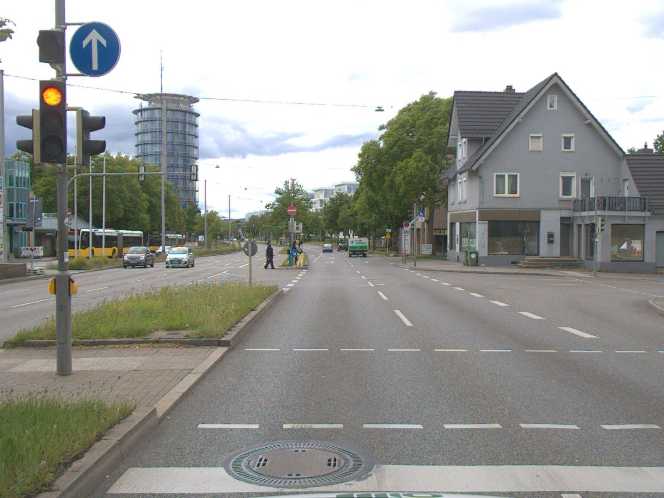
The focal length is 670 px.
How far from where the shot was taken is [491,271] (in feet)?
121

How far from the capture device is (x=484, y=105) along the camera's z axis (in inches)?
1886

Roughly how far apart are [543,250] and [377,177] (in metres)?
21.2

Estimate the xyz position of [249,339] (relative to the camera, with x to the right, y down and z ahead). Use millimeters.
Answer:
(-1339, 1392, 10929)

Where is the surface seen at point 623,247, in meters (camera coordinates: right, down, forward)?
(17.45, -0.05, 39.61)

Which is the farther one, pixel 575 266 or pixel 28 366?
pixel 575 266

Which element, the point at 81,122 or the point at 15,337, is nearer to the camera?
the point at 81,122

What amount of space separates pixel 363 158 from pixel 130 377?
56111mm

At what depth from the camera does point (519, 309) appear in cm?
1625

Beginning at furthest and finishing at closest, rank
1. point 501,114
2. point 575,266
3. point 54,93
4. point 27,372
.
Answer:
1. point 501,114
2. point 575,266
3. point 27,372
4. point 54,93

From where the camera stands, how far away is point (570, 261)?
1659 inches

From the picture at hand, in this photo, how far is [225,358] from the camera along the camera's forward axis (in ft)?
29.8

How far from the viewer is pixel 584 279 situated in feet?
109

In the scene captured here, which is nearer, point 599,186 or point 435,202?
point 599,186

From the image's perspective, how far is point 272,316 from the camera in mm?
14121

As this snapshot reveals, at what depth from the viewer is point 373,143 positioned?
61331 millimetres

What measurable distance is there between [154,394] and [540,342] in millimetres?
6544

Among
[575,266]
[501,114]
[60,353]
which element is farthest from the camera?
[501,114]

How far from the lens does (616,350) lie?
1001 centimetres

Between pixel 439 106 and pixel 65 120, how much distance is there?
57100mm

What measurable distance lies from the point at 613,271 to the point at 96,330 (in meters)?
35.5

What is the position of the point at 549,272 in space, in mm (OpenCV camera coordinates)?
(12004, 1225, 36550)

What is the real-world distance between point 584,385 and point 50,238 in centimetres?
7439
